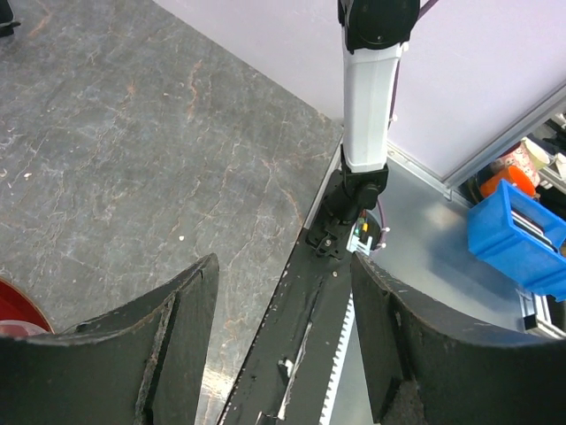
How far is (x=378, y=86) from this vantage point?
1.291 feet

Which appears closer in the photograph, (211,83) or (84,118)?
(84,118)

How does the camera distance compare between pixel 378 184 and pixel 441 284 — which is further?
pixel 441 284

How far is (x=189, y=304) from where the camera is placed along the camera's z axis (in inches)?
4.06

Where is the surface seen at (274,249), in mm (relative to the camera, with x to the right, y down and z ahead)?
(-21, 55, 536)

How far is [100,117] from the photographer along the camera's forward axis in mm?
526

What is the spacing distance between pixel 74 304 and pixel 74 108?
303 mm

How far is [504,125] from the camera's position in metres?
0.737

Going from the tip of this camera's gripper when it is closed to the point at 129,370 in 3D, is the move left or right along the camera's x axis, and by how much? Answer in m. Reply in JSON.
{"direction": "left", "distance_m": 0.028}

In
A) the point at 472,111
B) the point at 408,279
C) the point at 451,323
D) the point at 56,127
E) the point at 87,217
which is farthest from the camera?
the point at 472,111

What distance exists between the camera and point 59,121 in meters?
0.491

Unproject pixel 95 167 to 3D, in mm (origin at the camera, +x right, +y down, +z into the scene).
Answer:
(-267, -64, 478)

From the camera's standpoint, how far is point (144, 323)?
2.94 inches

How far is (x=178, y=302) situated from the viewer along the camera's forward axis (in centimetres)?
9.3

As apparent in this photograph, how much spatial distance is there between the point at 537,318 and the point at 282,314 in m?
0.551

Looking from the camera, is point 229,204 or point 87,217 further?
point 229,204

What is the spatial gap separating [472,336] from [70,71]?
66.6 centimetres

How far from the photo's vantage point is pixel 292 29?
736 millimetres

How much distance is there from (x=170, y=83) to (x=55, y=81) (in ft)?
0.592

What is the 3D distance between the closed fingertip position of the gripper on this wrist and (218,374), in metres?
0.317

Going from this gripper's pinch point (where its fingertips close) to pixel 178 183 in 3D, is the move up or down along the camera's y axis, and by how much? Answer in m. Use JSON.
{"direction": "up", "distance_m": 0.064}

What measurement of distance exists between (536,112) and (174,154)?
0.699m

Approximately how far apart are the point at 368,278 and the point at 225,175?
48.6 centimetres

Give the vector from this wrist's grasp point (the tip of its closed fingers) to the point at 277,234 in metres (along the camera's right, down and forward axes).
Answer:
(-0.016, 0.014, 0.405)

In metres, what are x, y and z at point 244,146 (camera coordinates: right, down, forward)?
(-0.079, -0.121, 0.629)

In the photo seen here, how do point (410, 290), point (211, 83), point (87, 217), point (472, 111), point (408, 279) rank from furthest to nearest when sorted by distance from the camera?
1. point (472, 111)
2. point (211, 83)
3. point (408, 279)
4. point (87, 217)
5. point (410, 290)

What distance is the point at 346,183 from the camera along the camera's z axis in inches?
20.76
